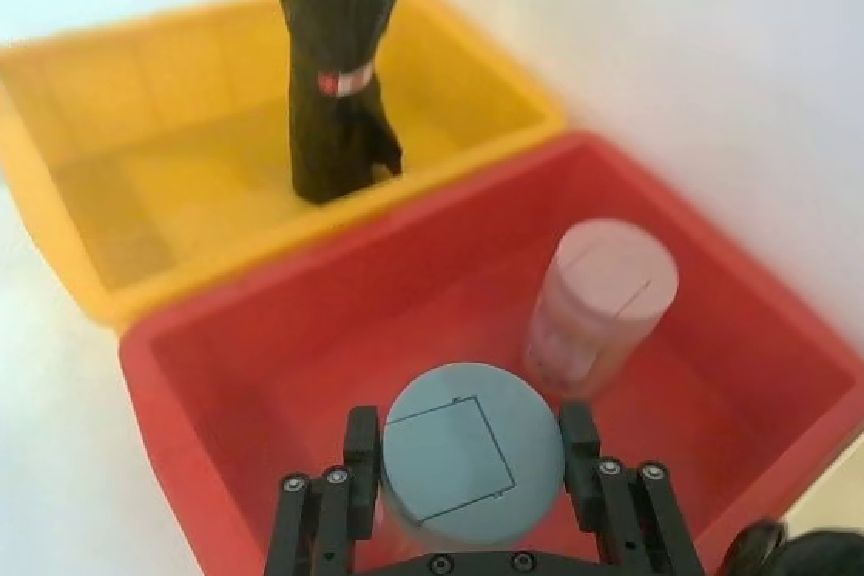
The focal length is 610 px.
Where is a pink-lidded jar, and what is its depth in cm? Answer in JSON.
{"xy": [599, 303], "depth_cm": 22.7}
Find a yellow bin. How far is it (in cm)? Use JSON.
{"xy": [119, 187], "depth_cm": 33.4}
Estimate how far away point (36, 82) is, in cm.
29.9
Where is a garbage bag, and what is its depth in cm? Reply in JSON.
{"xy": [334, 64], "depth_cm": 26.2}
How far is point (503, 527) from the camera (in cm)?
15.4
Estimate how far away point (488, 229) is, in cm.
29.9
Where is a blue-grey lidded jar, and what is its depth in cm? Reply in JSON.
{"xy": [471, 456], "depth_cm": 16.2}
